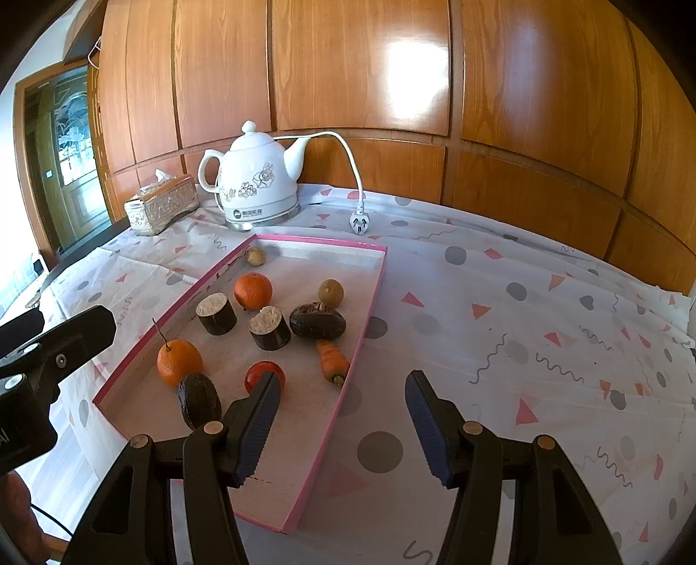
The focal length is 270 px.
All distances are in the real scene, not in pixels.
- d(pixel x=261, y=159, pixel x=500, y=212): 43.8 cm.
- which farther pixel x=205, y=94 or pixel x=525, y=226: Pixel x=205, y=94.
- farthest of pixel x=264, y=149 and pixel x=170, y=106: Pixel x=170, y=106.
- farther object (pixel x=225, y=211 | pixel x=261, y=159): Pixel x=225, y=211.
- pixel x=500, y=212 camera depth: 41.8 cm.
